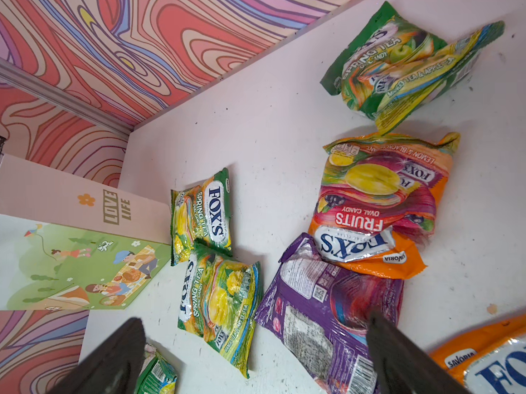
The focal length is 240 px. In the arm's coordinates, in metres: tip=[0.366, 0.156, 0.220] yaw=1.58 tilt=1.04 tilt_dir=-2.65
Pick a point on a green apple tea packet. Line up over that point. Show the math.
Green apple tea packet: at (390, 53)
Going straight down, the gripper lands at: (360, 313)
Gap right in the image ≈ 0.076 m
Gap up in the image ≈ 0.247 m
Image right, in the arm's axes = (cos(yaw), sin(yaw)) = (cos(1.58), sin(1.58)) = (-0.009, 1.000)
Image up, in the arm's axes = (-sin(yaw), cos(yaw)) = (-1.000, -0.009)
Move = gap right × image right + gap up × image up = 0.076 × (-0.009, 1.000) + 0.247 × (-1.000, -0.009) = (-0.248, 0.074) m
Goal = tip + move = (0.366, 0.156) + (-0.248, 0.074) = (0.118, 0.230) m
Distance to move = √((-0.248)² + 0.074²) = 0.259 m
Lined up to begin with (within 0.02 m)? 0.259 ≥ 0.02, so no
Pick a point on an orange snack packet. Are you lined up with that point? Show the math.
Orange snack packet: at (385, 175)
Going straight down, the gripper lands at: (360, 313)
Gap right in the image ≈ 0.043 m
Gap up in the image ≈ 0.119 m
Image right, in the arm's axes = (cos(yaw), sin(yaw)) = (cos(1.58), sin(1.58)) = (-0.009, 1.000)
Image up, in the arm's axes = (-sin(yaw), cos(yaw)) = (-1.000, -0.009)
Move = gap right × image right + gap up × image up = 0.043 × (-0.009, 1.000) + 0.119 × (-1.000, -0.009) = (-0.119, 0.042) m
Goal = tip + move = (0.366, 0.156) + (-0.119, 0.042) = (0.247, 0.198) m
Distance to move = √((-0.119)² + 0.042²) = 0.126 m
Lined up (within 0.02 m)? 0.126 ≥ 0.02, so no
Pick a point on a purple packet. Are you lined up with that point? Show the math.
Purple packet: at (319, 298)
Going straight down, the gripper lands at: (360, 313)
Gap right in the image ≈ -0.034 m
Gap up in the image ≈ 0.011 m
Image right, in the arm's axes = (cos(yaw), sin(yaw)) = (cos(1.58), sin(1.58)) = (-0.009, 1.000)
Image up, in the arm's axes = (-sin(yaw), cos(yaw)) = (-1.000, -0.009)
Move = gap right × image right + gap up × image up = -0.034 × (-0.009, 1.000) + 0.011 × (-1.000, -0.009) = (-0.011, -0.034) m
Goal = tip + move = (0.366, 0.156) + (-0.011, -0.034) = (0.355, 0.122) m
Distance to move = √((-0.011)² + (-0.034)²) = 0.036 m
Lined up (within 0.02 m)? 0.036 ≥ 0.02, so no
